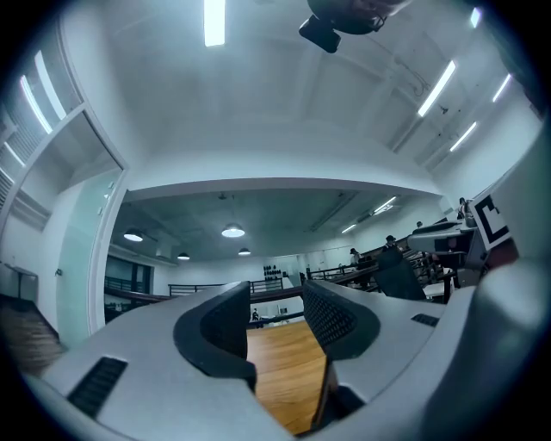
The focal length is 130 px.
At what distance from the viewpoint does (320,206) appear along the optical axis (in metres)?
5.291

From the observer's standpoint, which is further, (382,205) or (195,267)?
(195,267)

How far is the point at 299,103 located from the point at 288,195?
2.716 metres

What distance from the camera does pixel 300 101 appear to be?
2.009 metres

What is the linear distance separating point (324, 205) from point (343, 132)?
10.501ft

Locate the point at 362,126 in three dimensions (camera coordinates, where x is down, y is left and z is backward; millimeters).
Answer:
(-2276, -2121, -2456)

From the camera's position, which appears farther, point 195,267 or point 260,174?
point 195,267

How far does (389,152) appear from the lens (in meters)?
2.639

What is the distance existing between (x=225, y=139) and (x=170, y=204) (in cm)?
324.2

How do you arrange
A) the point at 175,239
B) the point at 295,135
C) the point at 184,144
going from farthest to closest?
1. the point at 175,239
2. the point at 295,135
3. the point at 184,144

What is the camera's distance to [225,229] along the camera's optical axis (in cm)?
286.0

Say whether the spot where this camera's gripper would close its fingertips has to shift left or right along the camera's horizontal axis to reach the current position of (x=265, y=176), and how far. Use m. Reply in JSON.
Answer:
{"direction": "left", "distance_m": 0.132}

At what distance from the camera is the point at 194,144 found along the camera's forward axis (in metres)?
1.651

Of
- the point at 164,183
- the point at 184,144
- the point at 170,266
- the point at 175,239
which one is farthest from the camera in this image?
the point at 170,266

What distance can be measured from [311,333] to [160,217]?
5.652m

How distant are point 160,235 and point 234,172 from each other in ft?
14.107

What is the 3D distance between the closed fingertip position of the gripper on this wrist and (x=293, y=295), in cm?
106.4

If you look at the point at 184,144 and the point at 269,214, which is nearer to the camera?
the point at 184,144

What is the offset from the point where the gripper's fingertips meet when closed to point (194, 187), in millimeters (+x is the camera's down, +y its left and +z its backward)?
(-432, 1002, -1302)

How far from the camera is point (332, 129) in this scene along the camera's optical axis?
2391 mm

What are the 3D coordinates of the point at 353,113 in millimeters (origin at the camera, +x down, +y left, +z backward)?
(-2388, -1757, -2206)

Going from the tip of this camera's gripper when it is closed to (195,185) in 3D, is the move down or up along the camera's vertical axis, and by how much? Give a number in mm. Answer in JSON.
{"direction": "up", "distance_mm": 448}

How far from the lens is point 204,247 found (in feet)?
20.602

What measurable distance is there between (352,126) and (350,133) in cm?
25.6

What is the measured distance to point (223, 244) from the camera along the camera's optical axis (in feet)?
21.254

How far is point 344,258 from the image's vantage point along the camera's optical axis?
21.609 feet

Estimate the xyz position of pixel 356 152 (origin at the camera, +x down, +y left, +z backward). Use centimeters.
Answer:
(-133.8, -162.8, -220.5)
